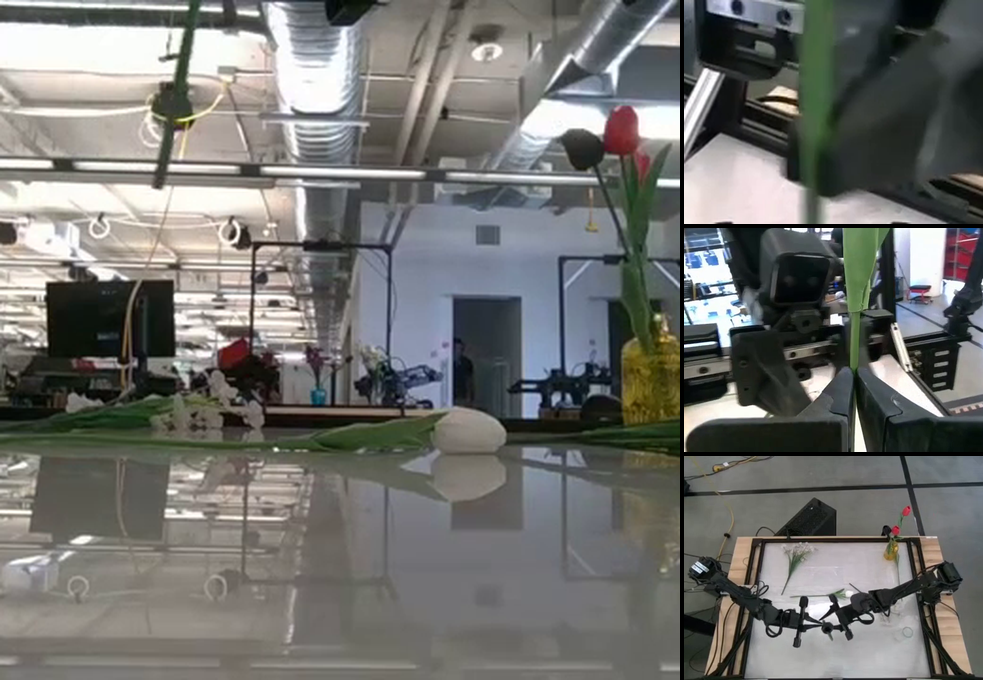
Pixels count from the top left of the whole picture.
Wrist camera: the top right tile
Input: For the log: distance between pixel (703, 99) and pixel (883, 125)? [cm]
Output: About 42.4 centimeters
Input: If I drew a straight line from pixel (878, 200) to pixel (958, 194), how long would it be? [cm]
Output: About 9.4 centimeters
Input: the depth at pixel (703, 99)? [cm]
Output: About 49.5 centimeters
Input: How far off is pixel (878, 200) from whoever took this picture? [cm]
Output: About 51.6 centimeters
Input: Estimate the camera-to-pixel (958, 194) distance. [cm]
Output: About 53.9 centimeters
